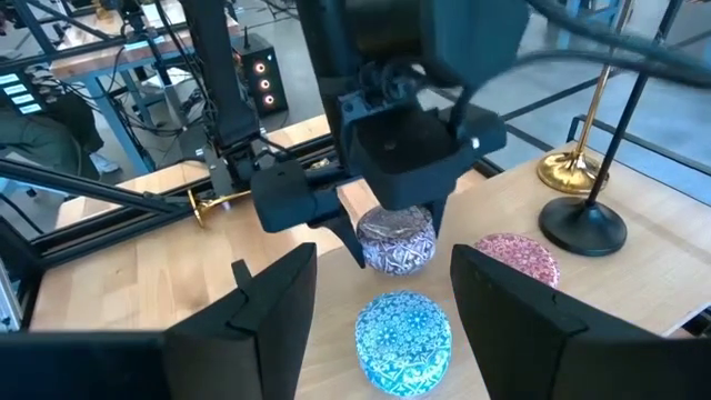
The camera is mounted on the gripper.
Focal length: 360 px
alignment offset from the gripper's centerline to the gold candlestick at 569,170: 20.8 cm to the right, 4.7 cm down.
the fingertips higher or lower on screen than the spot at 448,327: Higher.
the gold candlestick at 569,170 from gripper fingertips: 33.3 cm.
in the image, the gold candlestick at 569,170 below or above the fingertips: Above.
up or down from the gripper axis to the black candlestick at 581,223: Down.
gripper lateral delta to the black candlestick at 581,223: 18.4 cm to the right.
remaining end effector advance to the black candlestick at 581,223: 18.3 cm.
